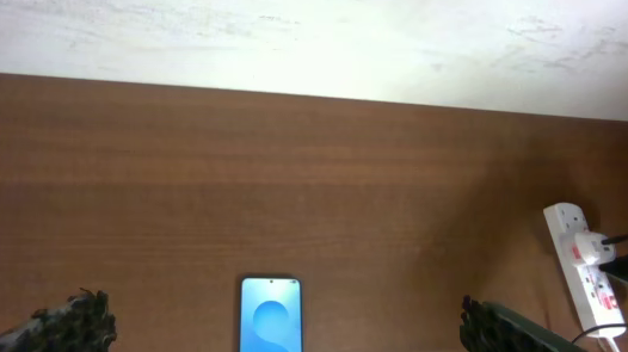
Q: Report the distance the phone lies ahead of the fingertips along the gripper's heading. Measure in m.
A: 0.275 m
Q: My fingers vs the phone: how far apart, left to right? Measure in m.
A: left: 0.031 m
